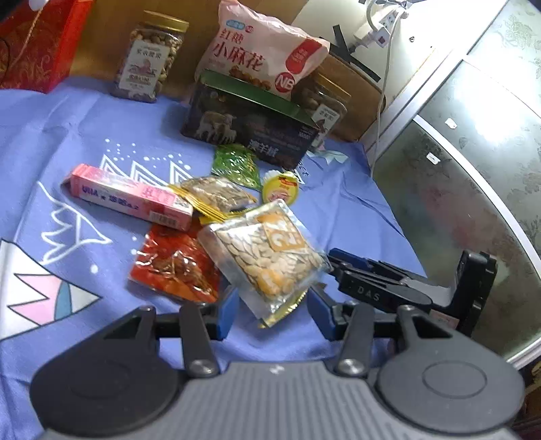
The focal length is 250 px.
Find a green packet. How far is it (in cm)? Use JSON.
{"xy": [237, 164], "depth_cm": 32.7}
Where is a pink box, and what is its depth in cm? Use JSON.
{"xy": [128, 196], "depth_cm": 18.0}
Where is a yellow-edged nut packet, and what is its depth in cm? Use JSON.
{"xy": [216, 196], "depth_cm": 23.1}
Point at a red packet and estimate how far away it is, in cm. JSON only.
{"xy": [172, 267], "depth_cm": 17.8}
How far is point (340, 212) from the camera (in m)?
0.413
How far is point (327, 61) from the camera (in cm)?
47.1
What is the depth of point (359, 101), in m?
0.590
